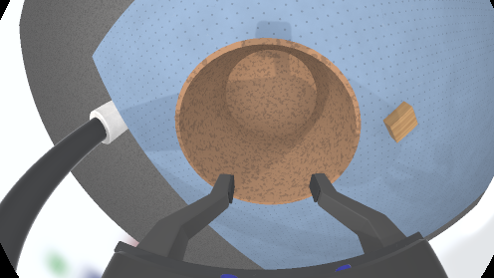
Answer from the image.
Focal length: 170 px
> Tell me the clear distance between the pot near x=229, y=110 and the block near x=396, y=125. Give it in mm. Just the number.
116
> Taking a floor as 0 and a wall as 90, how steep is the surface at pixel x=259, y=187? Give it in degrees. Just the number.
89
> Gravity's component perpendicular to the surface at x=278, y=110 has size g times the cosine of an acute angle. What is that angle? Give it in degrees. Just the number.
0
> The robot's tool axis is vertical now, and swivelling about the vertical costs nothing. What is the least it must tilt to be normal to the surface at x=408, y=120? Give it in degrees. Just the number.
1
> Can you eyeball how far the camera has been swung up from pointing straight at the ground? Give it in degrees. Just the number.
33
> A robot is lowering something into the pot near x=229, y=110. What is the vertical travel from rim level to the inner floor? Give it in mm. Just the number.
113
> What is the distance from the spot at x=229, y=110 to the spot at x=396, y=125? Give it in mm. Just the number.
251
